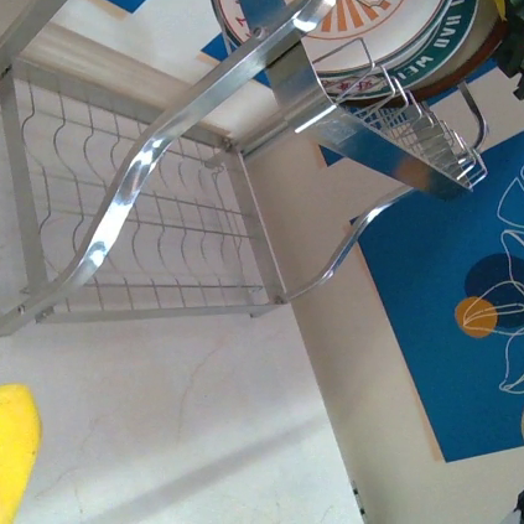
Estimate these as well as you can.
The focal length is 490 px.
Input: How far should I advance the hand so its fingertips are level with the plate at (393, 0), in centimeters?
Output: around 31.2 centimeters
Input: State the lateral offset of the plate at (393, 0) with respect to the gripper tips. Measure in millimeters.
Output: right: 83 millimeters
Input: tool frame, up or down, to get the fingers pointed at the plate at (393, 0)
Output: up
